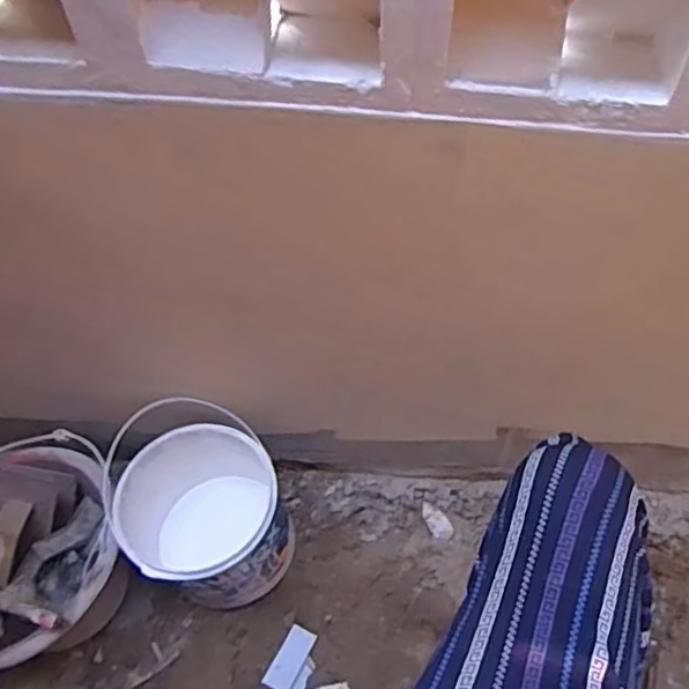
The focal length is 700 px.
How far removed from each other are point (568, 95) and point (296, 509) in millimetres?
706

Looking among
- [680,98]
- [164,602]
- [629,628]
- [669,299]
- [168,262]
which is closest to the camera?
[680,98]

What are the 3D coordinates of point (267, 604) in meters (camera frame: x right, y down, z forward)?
(-0.105, 0.368, 0.979)

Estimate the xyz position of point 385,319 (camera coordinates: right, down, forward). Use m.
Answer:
(0.057, -0.030, 0.912)

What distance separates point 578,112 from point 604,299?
0.425 meters

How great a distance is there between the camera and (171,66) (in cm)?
51.8

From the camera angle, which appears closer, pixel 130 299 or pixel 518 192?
pixel 518 192

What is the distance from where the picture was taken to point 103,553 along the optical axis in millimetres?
812

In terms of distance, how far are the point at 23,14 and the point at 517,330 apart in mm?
621

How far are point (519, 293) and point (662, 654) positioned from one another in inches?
23.38

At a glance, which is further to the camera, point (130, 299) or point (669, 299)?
point (130, 299)

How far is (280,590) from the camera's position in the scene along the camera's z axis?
97.2 centimetres

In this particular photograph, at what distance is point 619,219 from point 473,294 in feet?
0.667

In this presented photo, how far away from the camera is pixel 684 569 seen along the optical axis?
986mm

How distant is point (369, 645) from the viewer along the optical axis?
95.9 centimetres

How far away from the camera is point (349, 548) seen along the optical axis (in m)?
0.993

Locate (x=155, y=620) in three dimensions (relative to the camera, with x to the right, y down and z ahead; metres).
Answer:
(-0.245, 0.366, 0.934)

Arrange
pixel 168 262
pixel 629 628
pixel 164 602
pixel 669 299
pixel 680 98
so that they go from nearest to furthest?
pixel 680 98 < pixel 629 628 < pixel 669 299 < pixel 164 602 < pixel 168 262

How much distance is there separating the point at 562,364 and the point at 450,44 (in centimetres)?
52.9

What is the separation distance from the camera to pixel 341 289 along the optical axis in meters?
0.904

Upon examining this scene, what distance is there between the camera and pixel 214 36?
1.667 ft

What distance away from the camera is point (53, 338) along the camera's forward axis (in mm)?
1079

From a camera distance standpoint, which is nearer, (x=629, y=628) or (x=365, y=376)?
(x=629, y=628)
